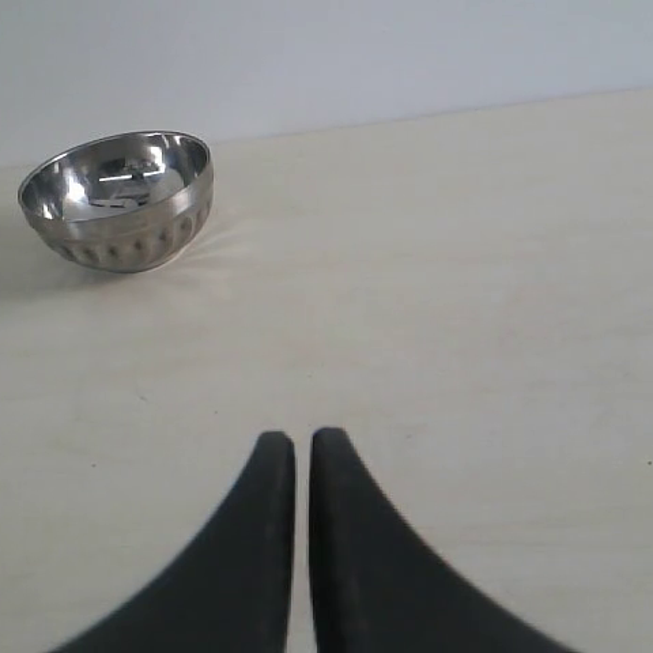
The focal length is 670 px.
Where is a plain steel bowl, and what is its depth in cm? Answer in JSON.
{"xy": [110, 218], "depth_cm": 42.2}
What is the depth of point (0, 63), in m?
0.621
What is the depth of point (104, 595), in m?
0.291
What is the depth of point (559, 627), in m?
0.256
